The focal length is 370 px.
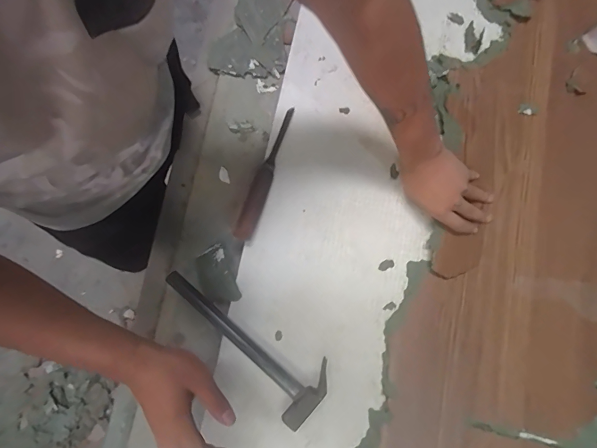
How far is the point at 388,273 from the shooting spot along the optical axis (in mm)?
594

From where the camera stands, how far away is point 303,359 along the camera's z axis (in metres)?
0.563

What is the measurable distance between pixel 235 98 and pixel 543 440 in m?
0.751

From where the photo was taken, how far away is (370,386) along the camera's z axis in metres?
0.556

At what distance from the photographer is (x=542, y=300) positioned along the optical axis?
589 mm

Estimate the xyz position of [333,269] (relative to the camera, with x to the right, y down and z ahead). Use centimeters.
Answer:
(5.6, 7.3, 59.0)

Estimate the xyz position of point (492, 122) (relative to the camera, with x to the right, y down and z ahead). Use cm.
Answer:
(34.1, -17.8, 65.7)

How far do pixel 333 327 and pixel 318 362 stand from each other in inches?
2.28

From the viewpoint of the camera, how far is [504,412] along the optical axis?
0.560m

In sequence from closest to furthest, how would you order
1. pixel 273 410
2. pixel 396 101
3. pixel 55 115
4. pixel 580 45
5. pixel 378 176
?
pixel 55 115 → pixel 396 101 → pixel 273 410 → pixel 378 176 → pixel 580 45

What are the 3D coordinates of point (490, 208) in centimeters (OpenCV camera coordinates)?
(31.4, -2.5, 61.0)

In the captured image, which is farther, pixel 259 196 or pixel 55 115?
pixel 259 196

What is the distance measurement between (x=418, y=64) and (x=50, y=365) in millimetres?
1460

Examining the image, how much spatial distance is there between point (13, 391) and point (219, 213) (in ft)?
3.851

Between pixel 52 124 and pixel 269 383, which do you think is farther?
pixel 269 383

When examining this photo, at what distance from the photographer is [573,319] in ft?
1.920

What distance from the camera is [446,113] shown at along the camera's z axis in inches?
24.68

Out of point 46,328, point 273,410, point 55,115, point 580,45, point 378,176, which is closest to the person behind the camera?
point 55,115

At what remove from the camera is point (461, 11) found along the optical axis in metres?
0.703

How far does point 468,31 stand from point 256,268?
583 mm

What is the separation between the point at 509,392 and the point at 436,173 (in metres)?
0.351

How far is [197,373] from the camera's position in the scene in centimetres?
43.2

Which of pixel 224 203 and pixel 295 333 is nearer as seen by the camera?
pixel 295 333
